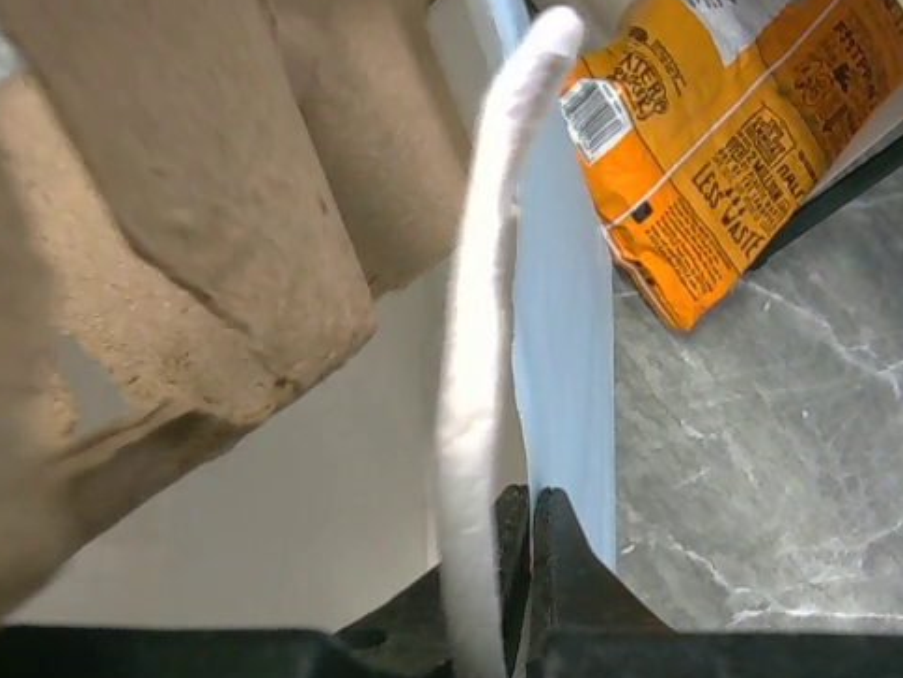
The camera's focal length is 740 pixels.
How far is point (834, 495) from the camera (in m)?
0.496
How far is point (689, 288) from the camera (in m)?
0.427
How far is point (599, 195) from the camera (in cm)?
40.8
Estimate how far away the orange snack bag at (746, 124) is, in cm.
45.2
